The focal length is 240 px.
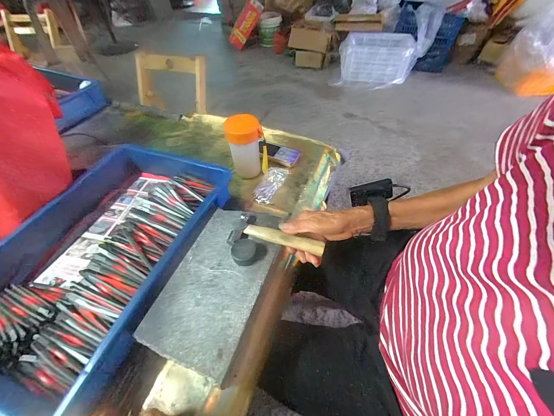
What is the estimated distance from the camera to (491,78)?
68.85 inches

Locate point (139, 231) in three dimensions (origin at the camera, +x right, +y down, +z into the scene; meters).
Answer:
(-0.232, 0.040, 0.404)

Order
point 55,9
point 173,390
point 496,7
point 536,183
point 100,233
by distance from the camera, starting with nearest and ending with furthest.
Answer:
point 536,183 < point 173,390 < point 100,233 < point 55,9 < point 496,7

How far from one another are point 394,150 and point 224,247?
1354 mm

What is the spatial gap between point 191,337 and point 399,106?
197.7cm

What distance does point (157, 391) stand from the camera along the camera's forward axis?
12.50 inches

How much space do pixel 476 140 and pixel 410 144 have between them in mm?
439

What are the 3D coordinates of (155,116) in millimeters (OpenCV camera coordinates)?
(-370, -278, 730)

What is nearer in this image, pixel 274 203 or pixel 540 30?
pixel 274 203

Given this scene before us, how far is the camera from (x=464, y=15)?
1.799m

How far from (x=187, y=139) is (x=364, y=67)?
1816mm

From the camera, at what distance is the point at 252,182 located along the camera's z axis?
56.1cm

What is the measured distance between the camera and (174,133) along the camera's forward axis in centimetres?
69.0

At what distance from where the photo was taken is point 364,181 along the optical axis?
1324 mm

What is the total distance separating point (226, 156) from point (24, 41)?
203.6 centimetres

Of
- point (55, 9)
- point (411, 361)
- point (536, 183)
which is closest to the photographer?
point (536, 183)

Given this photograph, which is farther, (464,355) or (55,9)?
(55,9)

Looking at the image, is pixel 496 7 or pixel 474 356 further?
pixel 496 7

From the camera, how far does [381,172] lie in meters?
1.346

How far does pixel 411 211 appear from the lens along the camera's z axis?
0.349 metres

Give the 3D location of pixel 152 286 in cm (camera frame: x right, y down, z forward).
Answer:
(-17.9, 11.3, 34.4)

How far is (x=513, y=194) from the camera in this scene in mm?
197
